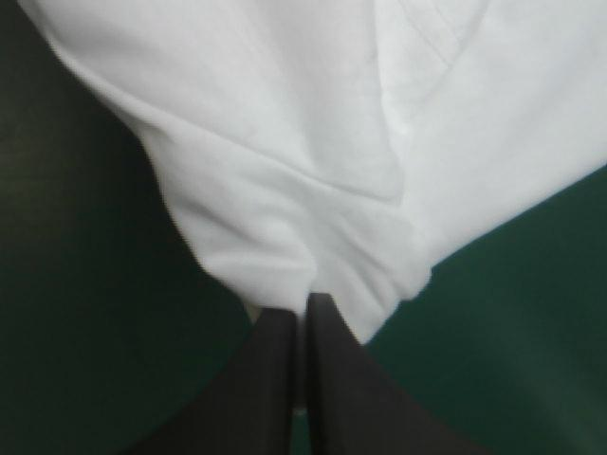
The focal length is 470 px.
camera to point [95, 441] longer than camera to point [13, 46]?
Yes
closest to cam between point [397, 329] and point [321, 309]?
point [321, 309]
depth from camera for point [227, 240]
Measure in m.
0.111
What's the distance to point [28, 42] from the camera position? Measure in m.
0.124
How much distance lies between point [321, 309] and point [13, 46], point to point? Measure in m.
0.104
